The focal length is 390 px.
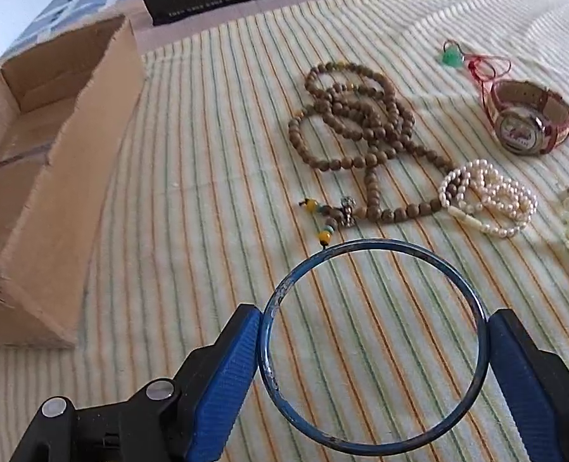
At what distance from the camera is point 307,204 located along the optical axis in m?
0.198

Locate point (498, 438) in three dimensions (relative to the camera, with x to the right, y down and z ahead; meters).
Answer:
(0.076, 0.081, 0.117)

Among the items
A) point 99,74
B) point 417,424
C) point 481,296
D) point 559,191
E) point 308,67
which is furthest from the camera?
point 308,67

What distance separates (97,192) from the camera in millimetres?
216

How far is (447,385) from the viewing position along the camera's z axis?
0.135m

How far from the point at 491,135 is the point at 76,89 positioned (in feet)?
1.168

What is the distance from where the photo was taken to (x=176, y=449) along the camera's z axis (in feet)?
0.219

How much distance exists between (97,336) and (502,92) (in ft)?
0.930

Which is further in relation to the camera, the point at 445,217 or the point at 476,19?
the point at 476,19

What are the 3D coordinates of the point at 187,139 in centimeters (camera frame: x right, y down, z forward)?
(-6.5, -5.9, 24.9)

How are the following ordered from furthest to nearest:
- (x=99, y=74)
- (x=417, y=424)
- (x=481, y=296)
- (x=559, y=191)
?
(x=99, y=74)
(x=559, y=191)
(x=481, y=296)
(x=417, y=424)

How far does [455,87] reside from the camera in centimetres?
24.1

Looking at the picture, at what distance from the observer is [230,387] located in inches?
3.58

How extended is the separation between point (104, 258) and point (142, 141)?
0.095 meters

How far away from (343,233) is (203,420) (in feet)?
0.415

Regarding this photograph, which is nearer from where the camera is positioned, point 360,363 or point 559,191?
point 360,363

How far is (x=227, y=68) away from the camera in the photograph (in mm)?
301

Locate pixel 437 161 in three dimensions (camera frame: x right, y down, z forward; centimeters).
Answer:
(8.4, -3.8, 20.2)

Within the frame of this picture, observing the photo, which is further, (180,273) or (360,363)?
(180,273)

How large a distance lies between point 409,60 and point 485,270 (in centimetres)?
18.3

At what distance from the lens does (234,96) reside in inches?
10.72

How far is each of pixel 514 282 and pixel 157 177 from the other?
0.673 ft

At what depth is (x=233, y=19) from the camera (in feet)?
1.234
